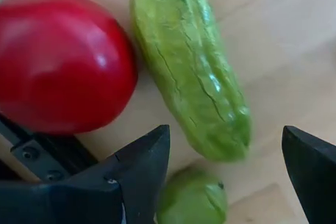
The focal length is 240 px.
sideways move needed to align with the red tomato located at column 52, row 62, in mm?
left by 73 millimetres
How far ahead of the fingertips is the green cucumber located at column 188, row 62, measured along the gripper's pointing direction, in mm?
25 millimetres
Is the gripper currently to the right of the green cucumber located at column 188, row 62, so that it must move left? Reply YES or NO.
YES
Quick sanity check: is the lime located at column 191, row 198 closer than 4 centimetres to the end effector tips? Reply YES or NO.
NO
